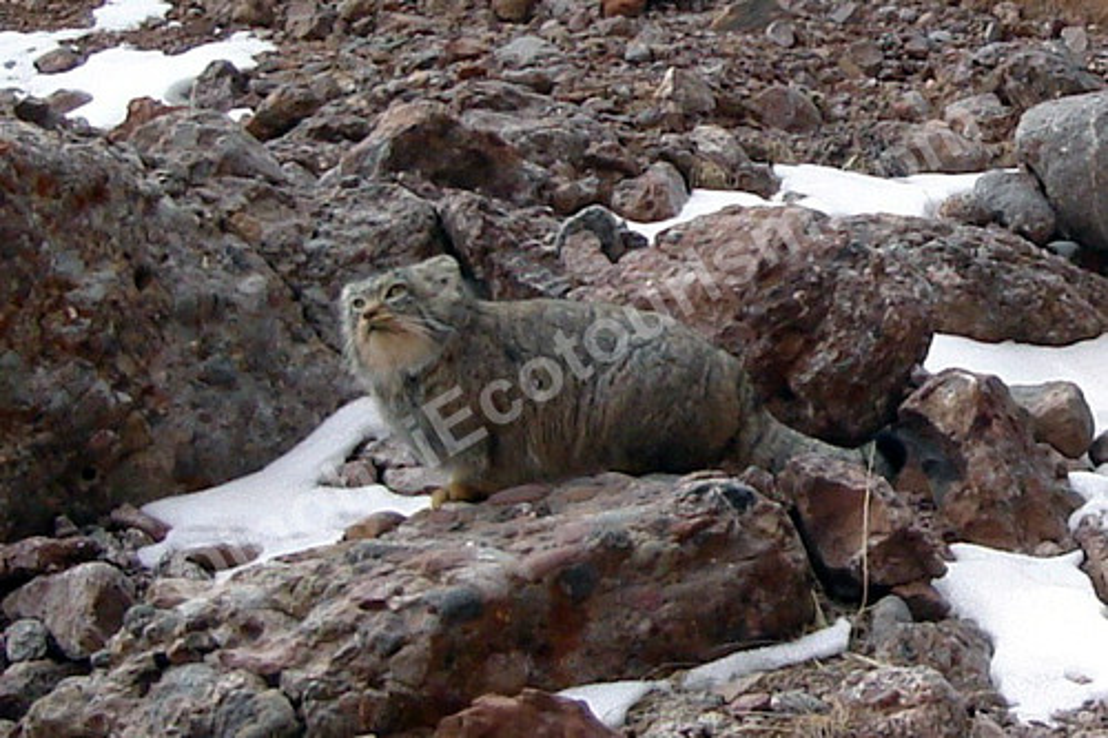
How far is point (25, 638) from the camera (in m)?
6.734
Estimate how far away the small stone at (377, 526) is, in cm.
729.3
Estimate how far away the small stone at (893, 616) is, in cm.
637.7
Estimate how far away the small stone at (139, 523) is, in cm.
800.8
